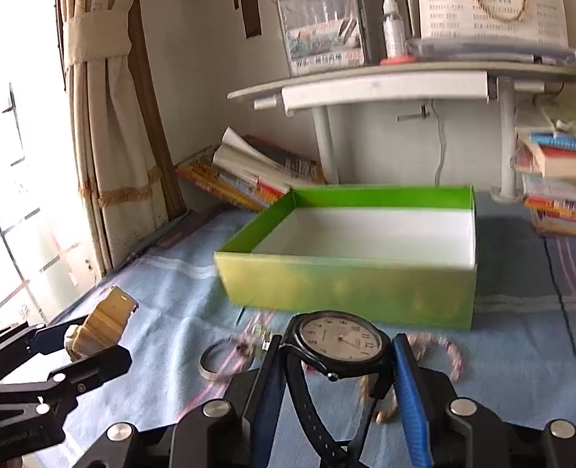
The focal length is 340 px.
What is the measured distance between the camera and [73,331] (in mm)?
175

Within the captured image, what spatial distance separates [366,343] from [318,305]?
0.24 metres

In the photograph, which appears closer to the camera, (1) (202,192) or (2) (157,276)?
(2) (157,276)

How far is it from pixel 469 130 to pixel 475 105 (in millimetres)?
51

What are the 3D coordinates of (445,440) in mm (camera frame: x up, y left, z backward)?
(-46, -34, -59)

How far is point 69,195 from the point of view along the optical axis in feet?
1.80

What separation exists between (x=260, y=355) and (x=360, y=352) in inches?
9.18

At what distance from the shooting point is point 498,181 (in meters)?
0.57

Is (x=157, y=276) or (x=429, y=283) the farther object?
(x=157, y=276)

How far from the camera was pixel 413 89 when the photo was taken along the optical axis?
32.9 cm

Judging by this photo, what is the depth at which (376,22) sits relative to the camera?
0.44 metres

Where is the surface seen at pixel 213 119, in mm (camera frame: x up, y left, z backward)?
(282, 191, -797)

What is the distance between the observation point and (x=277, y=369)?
10.3cm

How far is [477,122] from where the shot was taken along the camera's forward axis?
0.54m

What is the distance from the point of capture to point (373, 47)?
456 mm

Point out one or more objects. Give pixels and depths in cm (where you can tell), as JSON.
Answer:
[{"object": "pinkish bracelet", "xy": [443, 352]}, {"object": "silver bangle", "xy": [220, 360]}, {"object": "cream watch", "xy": [102, 325], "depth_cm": 17.6}, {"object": "black watch", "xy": [341, 341], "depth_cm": 11.0}]

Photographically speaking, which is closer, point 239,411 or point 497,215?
point 239,411

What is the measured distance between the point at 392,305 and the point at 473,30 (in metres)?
0.42
